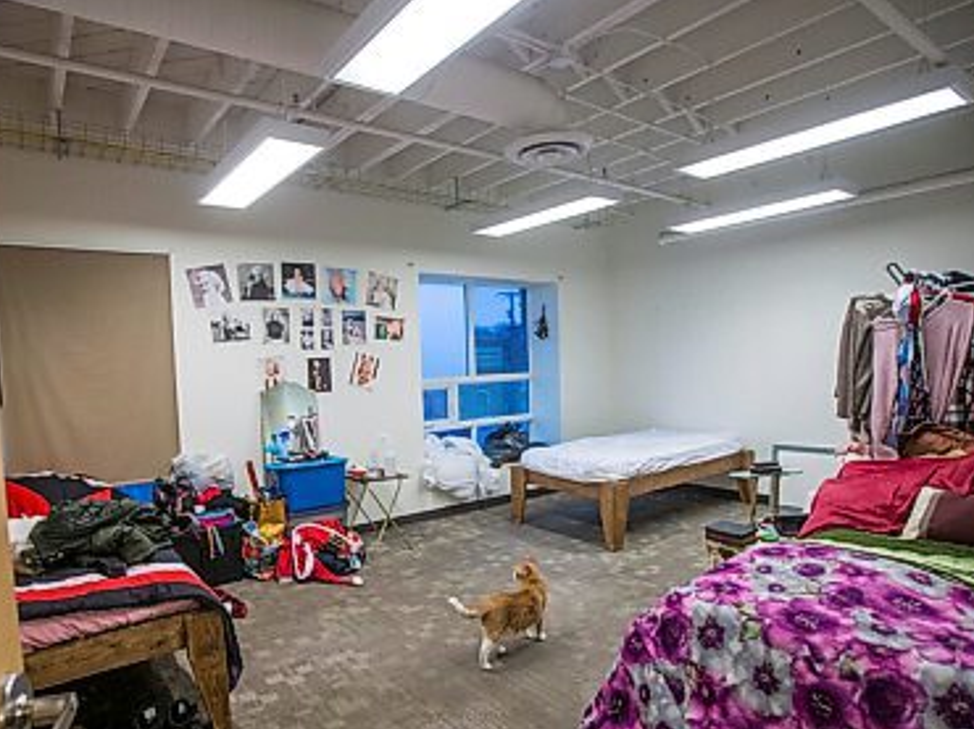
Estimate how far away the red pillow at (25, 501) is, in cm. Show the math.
Edges: (6, 505), (51, 505)
Real size ≈ 23.6 cm
Size in the image = 51 - 6 = 45 px
Focal length ≈ 600 px
Distance = focal length · real size / size in the image = 600 · 23.6 / 45 = 314.7 cm
